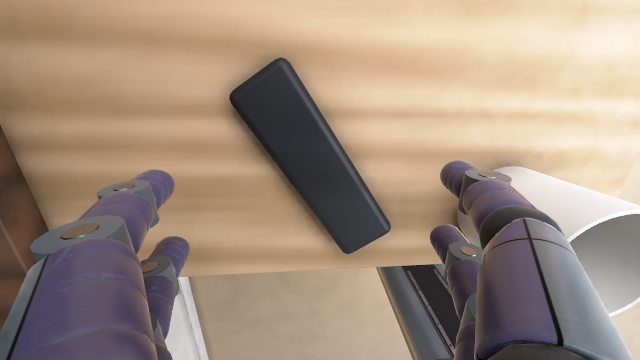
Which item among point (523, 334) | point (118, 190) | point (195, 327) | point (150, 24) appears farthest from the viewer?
point (195, 327)

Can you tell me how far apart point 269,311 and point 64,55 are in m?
1.981

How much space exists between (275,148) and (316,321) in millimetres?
2038

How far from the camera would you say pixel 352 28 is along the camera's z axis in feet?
0.603

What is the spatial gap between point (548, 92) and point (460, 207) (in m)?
0.175

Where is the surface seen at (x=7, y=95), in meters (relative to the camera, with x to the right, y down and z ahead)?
(-0.238, -0.064, 0.186)

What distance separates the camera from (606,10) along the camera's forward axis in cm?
19.0

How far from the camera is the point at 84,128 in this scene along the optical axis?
19.7 centimetres

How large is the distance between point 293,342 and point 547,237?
7.570ft

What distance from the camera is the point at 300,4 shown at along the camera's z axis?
0.579 ft

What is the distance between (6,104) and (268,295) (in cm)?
183.0

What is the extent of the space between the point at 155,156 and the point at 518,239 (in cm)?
24.4

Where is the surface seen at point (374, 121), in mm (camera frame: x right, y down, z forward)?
(47, -50, 209)

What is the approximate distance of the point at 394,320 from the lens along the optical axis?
194.1 centimetres

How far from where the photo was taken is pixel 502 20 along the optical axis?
18.8cm

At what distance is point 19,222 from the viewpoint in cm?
20.2

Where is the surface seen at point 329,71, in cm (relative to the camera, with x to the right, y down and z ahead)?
(0.8, -8.6, 19.3)

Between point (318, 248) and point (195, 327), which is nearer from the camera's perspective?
point (318, 248)

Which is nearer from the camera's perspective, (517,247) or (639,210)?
(517,247)

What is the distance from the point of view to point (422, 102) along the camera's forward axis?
20.6 centimetres

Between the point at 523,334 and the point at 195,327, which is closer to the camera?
the point at 523,334

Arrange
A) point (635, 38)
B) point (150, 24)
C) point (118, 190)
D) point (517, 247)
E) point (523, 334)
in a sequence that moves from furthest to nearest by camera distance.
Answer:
point (635, 38) → point (150, 24) → point (118, 190) → point (517, 247) → point (523, 334)

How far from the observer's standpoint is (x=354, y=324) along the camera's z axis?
6.331ft
